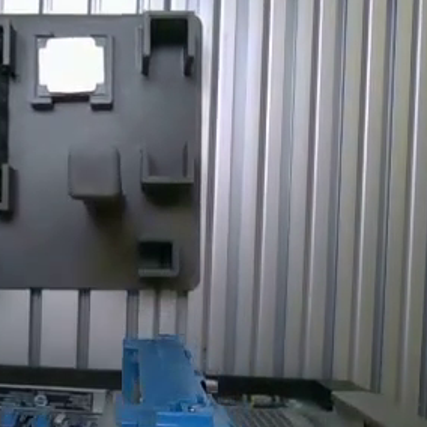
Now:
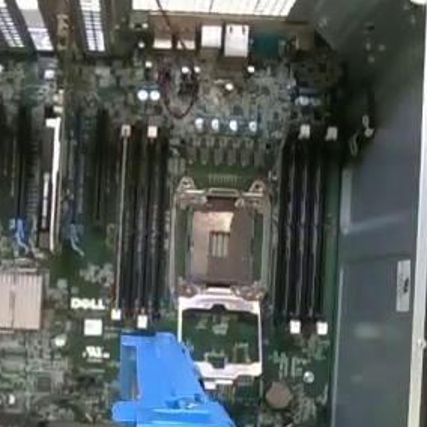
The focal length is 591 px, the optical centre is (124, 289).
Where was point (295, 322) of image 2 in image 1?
out of view
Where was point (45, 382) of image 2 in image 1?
out of view
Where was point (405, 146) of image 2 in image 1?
out of view
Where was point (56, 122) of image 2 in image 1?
out of view
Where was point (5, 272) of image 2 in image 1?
out of view
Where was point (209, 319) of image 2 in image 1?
out of view
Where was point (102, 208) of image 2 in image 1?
out of view
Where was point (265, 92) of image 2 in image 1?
out of view
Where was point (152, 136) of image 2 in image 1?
out of view
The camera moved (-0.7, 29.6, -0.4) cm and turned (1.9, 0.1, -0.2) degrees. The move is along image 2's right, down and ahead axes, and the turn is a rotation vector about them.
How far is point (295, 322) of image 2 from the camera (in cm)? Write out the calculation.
Match in image 1: out of view, so can't triangulate
Estimated depth ≈ 44.3 cm
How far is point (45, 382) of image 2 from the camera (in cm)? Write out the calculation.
Match in image 1: out of view, so can't triangulate
Estimated depth ≈ 46.0 cm
